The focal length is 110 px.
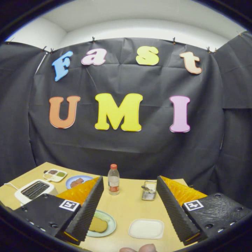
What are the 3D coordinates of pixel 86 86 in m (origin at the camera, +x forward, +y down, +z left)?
(0.837, -0.372, 0.331)

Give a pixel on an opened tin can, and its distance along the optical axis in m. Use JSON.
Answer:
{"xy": [149, 190], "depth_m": 0.466}

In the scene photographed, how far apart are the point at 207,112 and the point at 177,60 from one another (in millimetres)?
561

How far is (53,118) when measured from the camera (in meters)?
0.852

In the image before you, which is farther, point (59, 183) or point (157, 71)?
point (157, 71)

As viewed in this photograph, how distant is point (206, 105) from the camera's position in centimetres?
71.8

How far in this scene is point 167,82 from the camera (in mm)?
768

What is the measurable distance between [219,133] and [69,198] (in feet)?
3.389

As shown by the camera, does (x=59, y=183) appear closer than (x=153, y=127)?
Yes

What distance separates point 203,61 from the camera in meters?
0.651

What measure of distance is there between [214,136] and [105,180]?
0.931 m

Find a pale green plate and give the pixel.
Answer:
[111,224]

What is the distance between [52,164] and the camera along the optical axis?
2.851 ft

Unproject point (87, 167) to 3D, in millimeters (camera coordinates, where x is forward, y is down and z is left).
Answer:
(860, 405, 331)

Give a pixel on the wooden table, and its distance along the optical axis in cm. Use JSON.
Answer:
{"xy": [129, 206], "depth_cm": 42.1}

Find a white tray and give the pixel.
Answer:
(146, 228)

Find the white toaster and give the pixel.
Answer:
[35,190]

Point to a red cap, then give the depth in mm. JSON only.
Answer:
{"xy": [114, 167], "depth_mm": 511}

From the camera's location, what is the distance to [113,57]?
2.588ft

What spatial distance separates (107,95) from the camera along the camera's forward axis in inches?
32.55

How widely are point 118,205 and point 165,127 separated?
66.5 centimetres

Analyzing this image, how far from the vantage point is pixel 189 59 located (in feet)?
2.246
